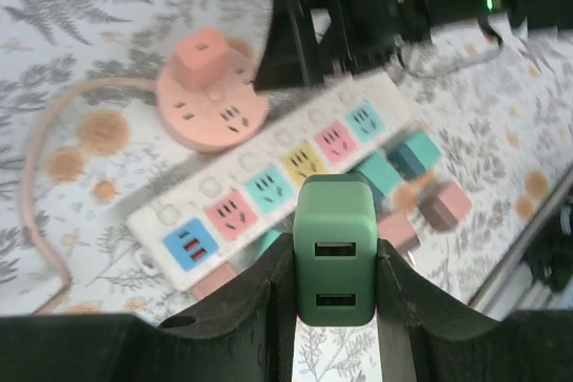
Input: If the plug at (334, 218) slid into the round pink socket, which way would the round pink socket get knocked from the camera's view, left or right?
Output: left
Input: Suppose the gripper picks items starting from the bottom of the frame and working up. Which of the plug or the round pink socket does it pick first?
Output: the plug
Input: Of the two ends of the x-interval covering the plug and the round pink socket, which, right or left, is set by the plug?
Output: right
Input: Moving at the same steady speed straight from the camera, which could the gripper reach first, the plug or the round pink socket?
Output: the plug
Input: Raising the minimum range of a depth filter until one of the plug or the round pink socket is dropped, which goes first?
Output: the plug
